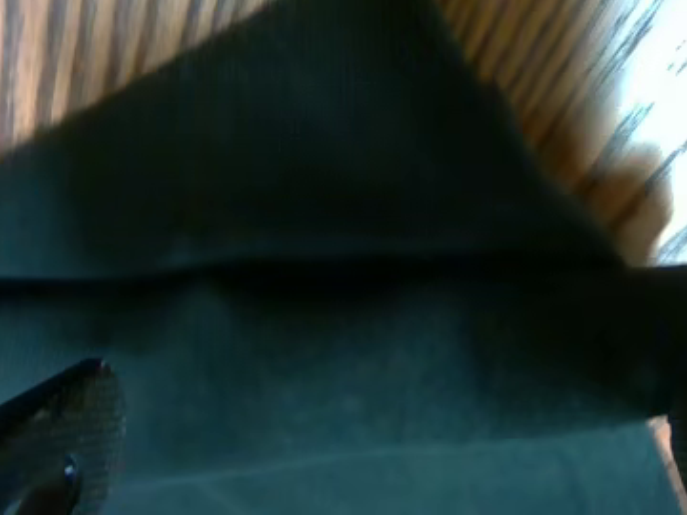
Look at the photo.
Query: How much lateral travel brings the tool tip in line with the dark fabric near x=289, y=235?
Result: 1.8cm left.
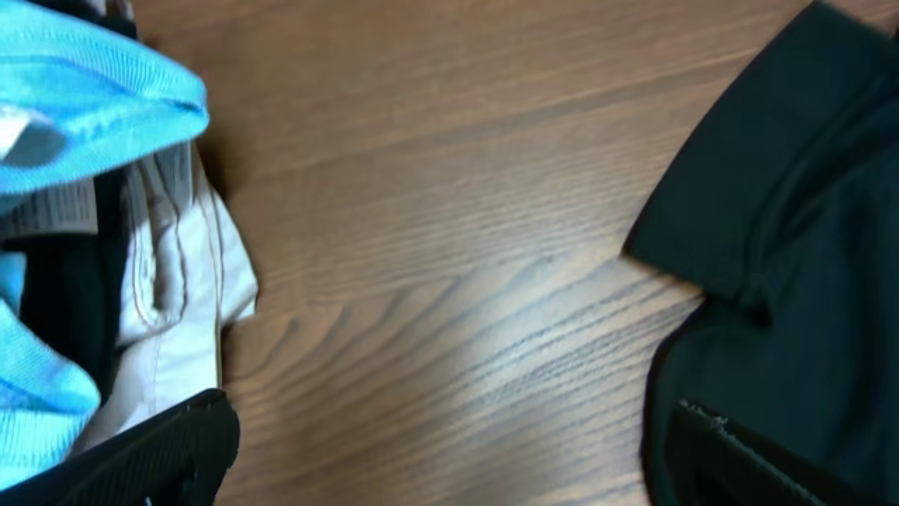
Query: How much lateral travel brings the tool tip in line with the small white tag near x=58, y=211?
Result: 15.6cm left.
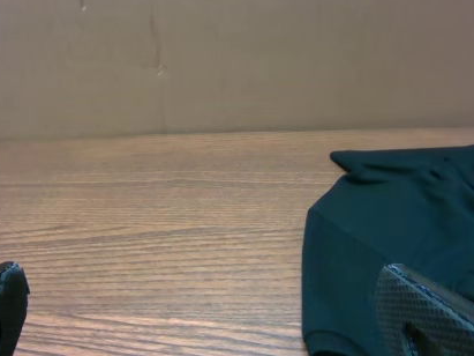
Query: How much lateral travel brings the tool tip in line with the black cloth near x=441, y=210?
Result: 25.2cm right.
